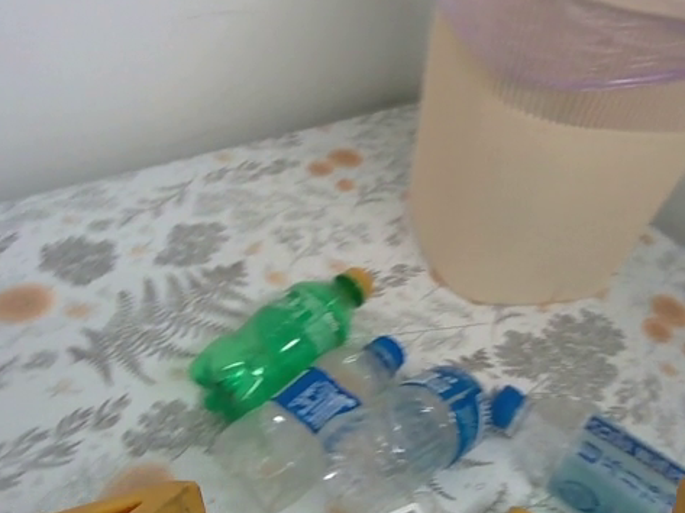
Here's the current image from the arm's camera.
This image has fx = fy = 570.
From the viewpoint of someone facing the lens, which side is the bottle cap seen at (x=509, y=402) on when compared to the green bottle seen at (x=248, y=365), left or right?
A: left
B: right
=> A
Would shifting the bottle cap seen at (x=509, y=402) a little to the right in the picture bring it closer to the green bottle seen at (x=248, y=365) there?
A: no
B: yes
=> A
